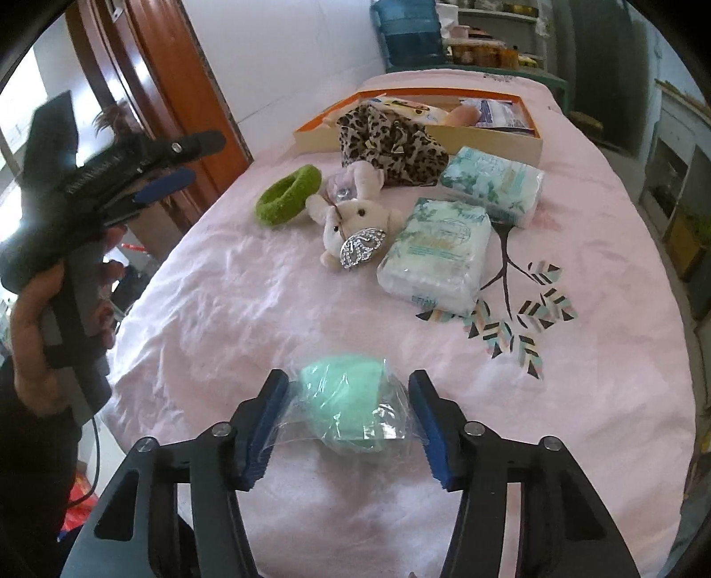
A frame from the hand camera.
Q1. Find a cream plush rabbit. Give the pixel, then the depth in cm.
A1. (356, 222), 17 centimeters

Q2. Find the real distance, not the image one, between the spot at pixel (558, 248) and the spot at pixel (273, 113). [cm] Round it.
A2. about 50 centimeters

Q3. Work out how far the spot at pixel (281, 501) is from the camera's viewpoint. [cm] Round it.
A3. about 11 centimeters

Q4. depth of the orange-rimmed box at (511, 138)
[cm] Round it.
A4. about 20 centimeters

Q5. What depth does the camera see the leopard-print cloth at, in cm? Round it.
A5. about 21 centimeters

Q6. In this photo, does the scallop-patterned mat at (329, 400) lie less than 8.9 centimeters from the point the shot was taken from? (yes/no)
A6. no scallop-patterned mat visible

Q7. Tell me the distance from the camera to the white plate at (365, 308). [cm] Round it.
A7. not found

